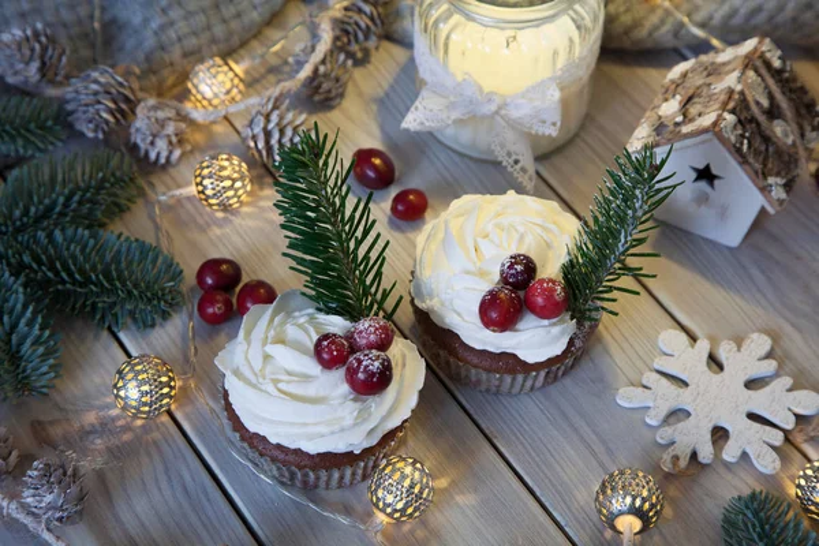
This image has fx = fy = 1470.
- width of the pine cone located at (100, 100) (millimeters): 35
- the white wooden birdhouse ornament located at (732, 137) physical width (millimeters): 71
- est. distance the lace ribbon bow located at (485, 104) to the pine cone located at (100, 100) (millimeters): 169
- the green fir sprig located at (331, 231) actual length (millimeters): 71
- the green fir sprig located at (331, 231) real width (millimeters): 34
